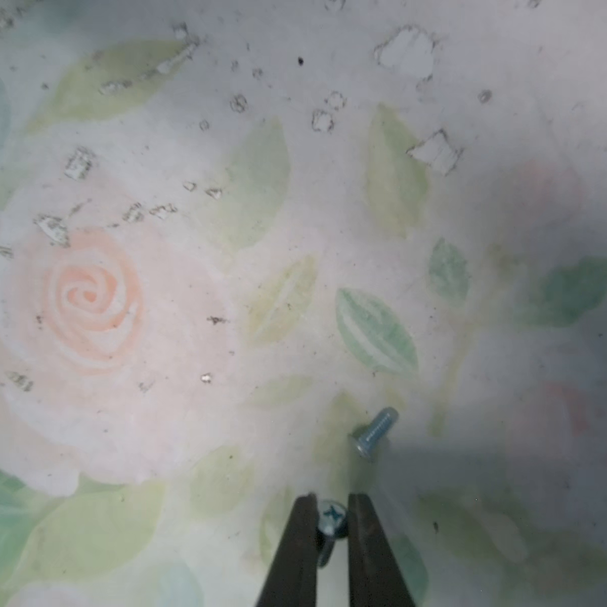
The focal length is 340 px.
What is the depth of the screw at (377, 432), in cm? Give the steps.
True span: about 1.9 cm
Edge pixels: (357, 450), (398, 415)
Span in the image = sqrt((398 - 357)^2 + (450 - 415)^2) = 54 px
Depth = focal length * true span / span in the image = 340 * 1.9 / 54 = 12.0 cm
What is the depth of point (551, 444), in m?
0.116
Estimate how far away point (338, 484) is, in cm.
11.9
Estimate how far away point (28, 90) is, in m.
0.129
